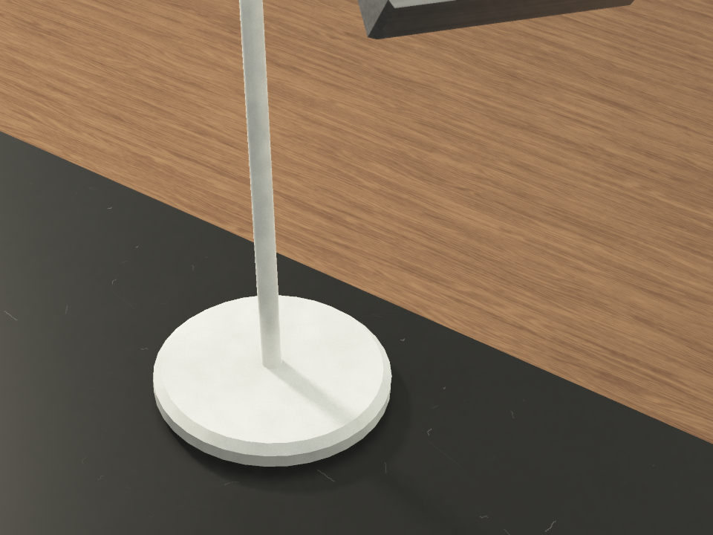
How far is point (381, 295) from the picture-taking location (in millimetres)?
2266

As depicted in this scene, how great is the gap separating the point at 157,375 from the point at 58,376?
6.4 centimetres

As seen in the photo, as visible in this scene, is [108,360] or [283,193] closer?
[108,360]

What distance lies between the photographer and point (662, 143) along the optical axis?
8.689ft

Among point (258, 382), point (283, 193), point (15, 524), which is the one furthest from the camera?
point (283, 193)

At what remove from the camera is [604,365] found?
7.074 ft

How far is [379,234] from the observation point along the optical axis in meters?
2.39

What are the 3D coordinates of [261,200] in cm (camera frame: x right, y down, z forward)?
(-5.1, -3.7, 79.1)

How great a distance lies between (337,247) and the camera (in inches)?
92.82

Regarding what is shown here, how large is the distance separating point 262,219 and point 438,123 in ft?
6.23

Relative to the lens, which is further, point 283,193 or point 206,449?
point 283,193

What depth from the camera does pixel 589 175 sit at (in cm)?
255.4

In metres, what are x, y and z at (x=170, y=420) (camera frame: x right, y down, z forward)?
(-0.104, 0.086, 0.814)

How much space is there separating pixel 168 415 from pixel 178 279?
0.14 m

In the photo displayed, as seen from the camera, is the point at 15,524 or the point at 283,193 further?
the point at 283,193

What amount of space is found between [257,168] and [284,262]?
174mm

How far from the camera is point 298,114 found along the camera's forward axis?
8.775 feet

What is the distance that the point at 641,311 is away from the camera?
89.00 inches

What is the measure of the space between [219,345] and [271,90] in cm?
192.2

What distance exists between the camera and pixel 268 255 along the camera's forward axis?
31.77 inches

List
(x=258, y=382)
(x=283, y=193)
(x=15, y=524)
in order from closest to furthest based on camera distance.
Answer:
(x=15, y=524) → (x=258, y=382) → (x=283, y=193)

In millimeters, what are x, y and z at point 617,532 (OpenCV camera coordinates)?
(139, 141, 776)

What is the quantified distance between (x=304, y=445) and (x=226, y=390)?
6.0 centimetres
